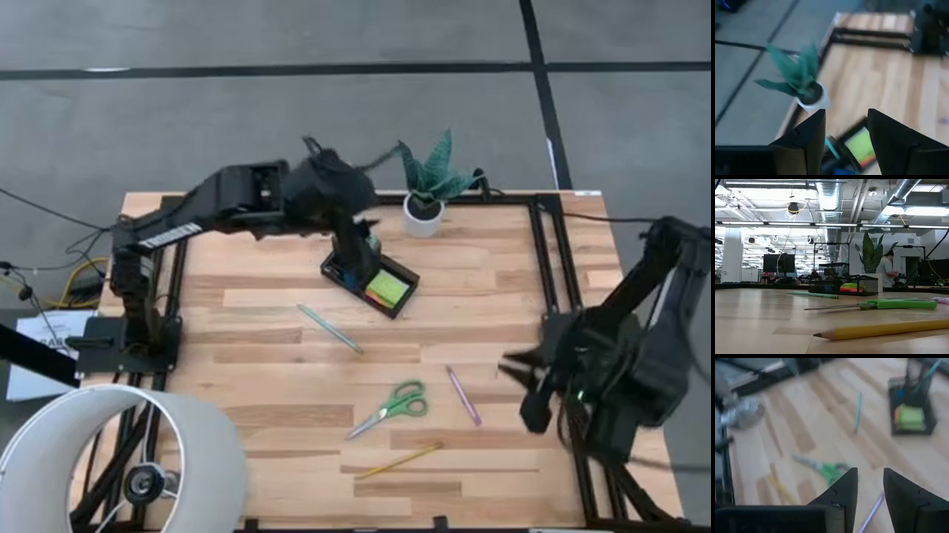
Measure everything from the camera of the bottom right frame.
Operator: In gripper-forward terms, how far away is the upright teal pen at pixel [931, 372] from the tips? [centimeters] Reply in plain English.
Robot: Something like 33.3 centimeters.
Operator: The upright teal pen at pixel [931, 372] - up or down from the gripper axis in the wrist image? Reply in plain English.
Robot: Move the hand up.
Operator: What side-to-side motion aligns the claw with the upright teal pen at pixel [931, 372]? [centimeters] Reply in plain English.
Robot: That's 17.7 centimeters to the right.
